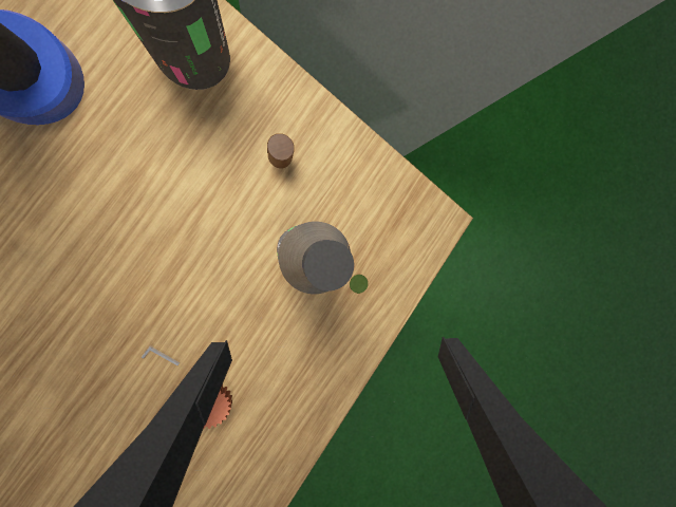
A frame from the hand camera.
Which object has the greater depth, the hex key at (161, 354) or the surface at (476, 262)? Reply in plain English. In this photo, of the hex key at (161, 354) and the surface at (476, 262), the more distant one is the surface at (476, 262).
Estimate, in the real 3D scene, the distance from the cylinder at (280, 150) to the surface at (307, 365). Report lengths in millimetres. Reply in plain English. The cylinder at (280, 150) and the surface at (307, 365) are 256 millimetres apart.
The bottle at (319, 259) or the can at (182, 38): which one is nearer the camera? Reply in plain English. Between the can at (182, 38) and the bottle at (319, 259), the nearer to the camera turns out to be the bottle.
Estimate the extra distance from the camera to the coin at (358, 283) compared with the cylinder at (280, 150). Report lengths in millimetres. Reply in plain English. The depth gap between the cylinder at (280, 150) and the farther coin at (358, 283) is 64 millimetres.
